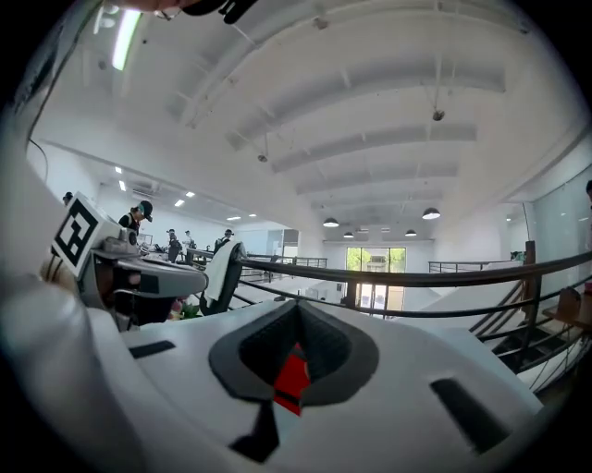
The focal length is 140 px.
How do the spot at <375, 297> and the spot at <363, 180> compare, which is closer to the camera? -> the spot at <363, 180>
Distance of the spot at <363, 180> relative to the spot at <203, 127>? -> 4.72 metres
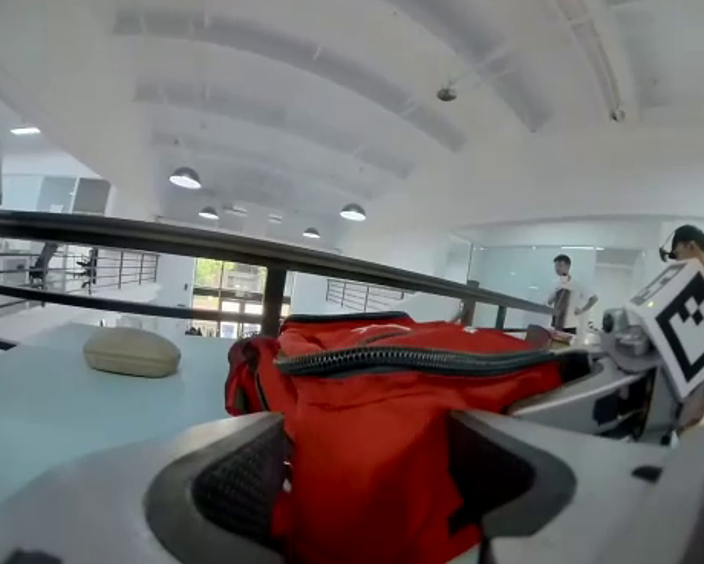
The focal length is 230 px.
How do the spot at <178, 261> and the spot at <386, 169> compare, which is closer to the camera? -> the spot at <386, 169>
Distance of the spot at <178, 261> relative to the spot at <358, 302>? -> 5.63 metres
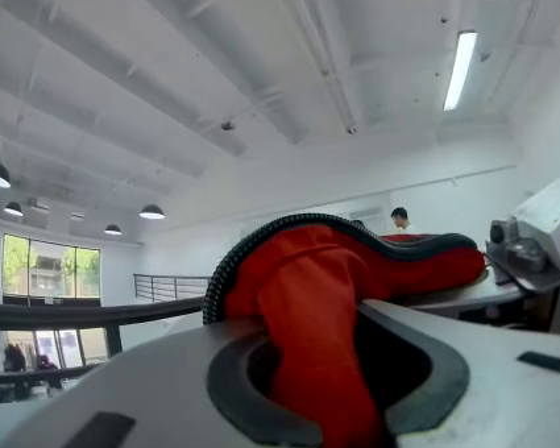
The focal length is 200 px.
How do the spot at <469, 199> and the spot at <227, 206> compare, which is closer to the camera? -> the spot at <469, 199>
Distance of the spot at <257, 119> relative to the spot at <227, 206>? -> 2.18 metres
